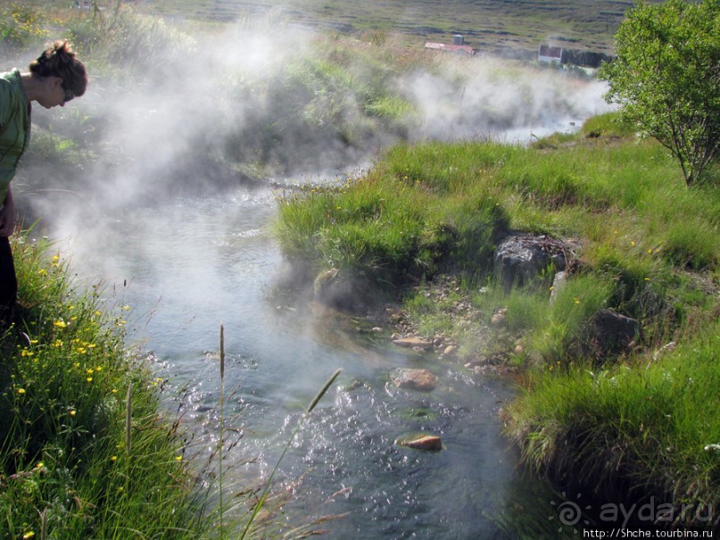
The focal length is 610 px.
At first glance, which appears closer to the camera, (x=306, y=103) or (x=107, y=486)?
(x=107, y=486)

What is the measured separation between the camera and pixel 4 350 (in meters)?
3.49

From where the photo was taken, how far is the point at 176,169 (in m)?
10.3

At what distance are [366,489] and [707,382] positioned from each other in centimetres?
232

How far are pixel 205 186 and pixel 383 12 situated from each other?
6618 cm

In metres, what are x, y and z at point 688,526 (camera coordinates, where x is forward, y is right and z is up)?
(3.51, 1.89, -1.47)

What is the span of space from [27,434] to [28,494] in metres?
0.52

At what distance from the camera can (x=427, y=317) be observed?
21.3 ft

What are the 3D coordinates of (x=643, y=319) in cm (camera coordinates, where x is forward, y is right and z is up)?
(574, 266, -46)

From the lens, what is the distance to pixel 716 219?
289 inches

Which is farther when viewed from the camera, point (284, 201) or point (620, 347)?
point (284, 201)

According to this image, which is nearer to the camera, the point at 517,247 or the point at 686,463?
the point at 686,463

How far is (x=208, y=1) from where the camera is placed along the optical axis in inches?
1679

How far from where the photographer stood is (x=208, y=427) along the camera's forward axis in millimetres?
4152

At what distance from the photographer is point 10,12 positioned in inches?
464

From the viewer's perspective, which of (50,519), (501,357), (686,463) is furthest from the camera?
(501,357)

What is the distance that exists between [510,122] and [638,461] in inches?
705

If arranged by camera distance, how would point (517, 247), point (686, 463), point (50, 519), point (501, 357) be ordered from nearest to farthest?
1. point (50, 519)
2. point (686, 463)
3. point (501, 357)
4. point (517, 247)

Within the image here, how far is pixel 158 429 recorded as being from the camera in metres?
3.30

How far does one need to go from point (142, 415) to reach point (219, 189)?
23.7ft

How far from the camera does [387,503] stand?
3.84 metres

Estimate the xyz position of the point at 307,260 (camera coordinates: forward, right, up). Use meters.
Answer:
(7.28, -0.63, 0.12)

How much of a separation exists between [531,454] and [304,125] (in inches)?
389
